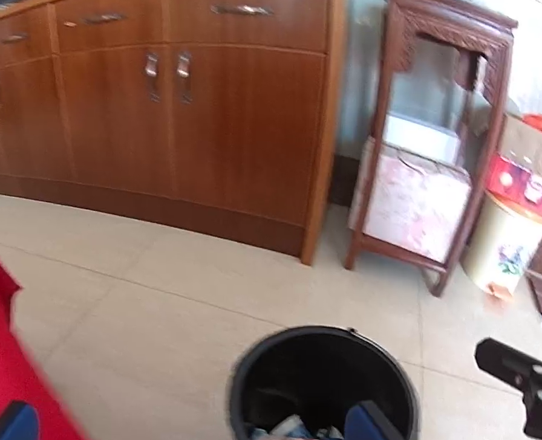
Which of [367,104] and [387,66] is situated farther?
[367,104]

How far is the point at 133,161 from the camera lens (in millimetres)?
1022

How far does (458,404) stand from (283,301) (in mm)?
495

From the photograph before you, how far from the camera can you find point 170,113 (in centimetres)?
92.4

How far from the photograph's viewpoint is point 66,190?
1141 mm

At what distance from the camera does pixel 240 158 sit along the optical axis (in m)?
0.94

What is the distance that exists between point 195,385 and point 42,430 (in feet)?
1.88

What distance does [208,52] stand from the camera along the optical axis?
826 millimetres

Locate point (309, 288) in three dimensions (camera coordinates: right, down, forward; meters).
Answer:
(0.101, 0.173, 0.941)

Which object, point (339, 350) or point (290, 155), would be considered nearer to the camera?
point (339, 350)

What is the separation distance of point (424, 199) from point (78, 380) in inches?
35.95

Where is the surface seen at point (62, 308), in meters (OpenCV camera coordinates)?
(-0.495, 0.200, 0.762)

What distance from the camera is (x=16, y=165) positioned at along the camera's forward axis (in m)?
1.15

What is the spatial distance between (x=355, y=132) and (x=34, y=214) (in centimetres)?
116.4

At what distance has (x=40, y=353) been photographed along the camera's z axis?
25.04 inches

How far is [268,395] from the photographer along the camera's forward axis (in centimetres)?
50.2

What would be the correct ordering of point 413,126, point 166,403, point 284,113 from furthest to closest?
point 413,126 > point 284,113 > point 166,403

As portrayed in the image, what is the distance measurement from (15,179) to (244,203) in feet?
3.03

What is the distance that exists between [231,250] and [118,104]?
526mm

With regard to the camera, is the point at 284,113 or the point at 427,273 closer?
the point at 284,113

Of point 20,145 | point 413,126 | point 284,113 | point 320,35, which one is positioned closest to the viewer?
point 320,35

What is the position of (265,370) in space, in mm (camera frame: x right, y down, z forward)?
(-2, 200, 466)

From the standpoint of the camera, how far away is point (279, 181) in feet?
3.11
